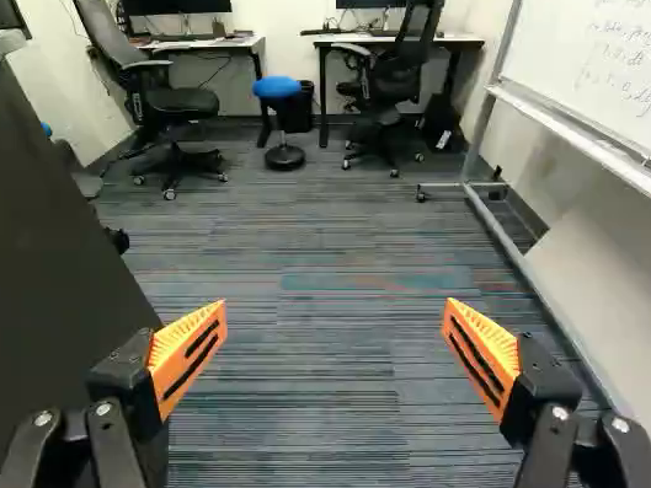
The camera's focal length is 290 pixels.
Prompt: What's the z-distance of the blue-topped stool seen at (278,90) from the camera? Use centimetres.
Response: Roughly 179.7 cm

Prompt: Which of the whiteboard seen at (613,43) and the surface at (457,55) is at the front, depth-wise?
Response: The whiteboard seen at (613,43)

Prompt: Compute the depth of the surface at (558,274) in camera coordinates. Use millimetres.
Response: Roughly 1188 mm

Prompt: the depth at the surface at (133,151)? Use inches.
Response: Roughly 92.9 in

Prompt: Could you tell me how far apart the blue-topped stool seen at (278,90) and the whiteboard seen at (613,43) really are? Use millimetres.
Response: Roughly 1540 mm

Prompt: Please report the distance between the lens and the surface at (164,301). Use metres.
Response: Roughly 1.269 m

